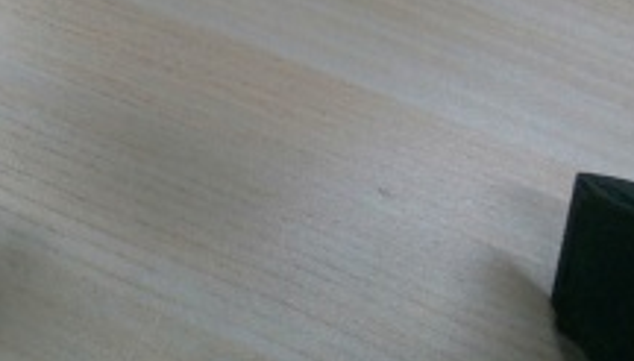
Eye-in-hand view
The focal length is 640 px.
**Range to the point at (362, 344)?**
approximately 0.100 m

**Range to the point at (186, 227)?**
approximately 0.102 m

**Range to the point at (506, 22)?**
approximately 0.131 m

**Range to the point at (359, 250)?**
approximately 0.106 m

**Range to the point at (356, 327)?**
approximately 0.101 m

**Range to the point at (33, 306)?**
approximately 0.092 m

